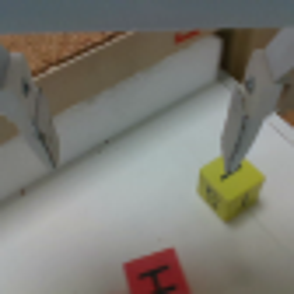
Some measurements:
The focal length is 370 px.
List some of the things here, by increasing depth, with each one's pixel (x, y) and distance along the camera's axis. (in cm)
- red letter block: [152, 274], 23.3 cm
- yellow cube: [243, 187], 26.2 cm

